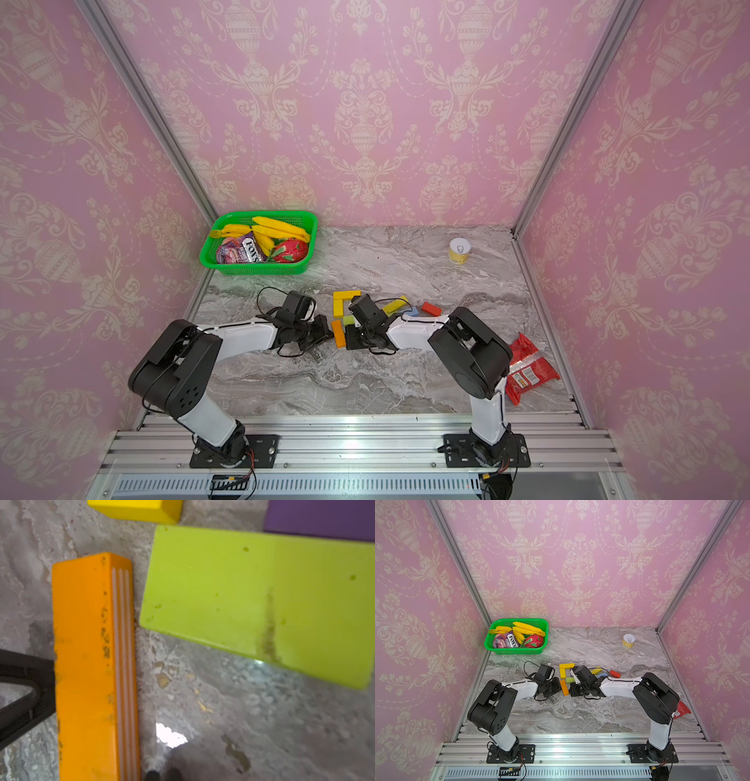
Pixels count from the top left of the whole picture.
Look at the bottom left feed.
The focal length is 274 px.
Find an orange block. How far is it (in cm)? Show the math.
Pixel: (92, 686)
Edge pixels: (55, 691), (136, 687)
Size in the image = √((136 − 55)² + (691 − 687)²) = 81 px
Actual size ≈ 3.1 cm
Depth = focal length × actual size ÷ size in the image = 274 × 3.1 ÷ 81 = 10.5 cm
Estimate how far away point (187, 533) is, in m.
0.078
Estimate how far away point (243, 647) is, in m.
0.071
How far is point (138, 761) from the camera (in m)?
0.102
